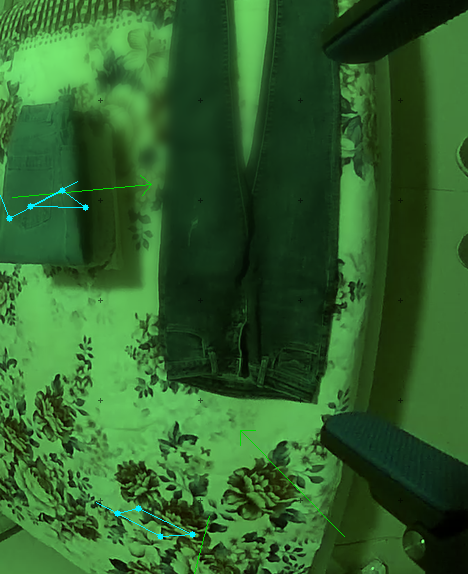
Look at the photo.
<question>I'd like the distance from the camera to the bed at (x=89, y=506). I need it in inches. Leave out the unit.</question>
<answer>41.1</answer>
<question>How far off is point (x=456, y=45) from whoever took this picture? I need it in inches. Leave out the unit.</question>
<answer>36.3</answer>
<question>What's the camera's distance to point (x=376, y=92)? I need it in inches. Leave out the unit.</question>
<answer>26.3</answer>
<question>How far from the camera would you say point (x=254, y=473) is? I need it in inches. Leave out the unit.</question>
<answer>32.9</answer>
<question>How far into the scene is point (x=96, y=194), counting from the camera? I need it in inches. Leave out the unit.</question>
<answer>29.2</answer>
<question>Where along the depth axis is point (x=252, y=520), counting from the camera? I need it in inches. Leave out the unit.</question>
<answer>33.7</answer>
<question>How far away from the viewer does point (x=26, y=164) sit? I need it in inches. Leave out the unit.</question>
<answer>28.2</answer>
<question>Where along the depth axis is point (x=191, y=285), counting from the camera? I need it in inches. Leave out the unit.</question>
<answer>31.3</answer>
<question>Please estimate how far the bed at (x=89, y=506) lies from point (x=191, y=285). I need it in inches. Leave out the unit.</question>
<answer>29.5</answer>
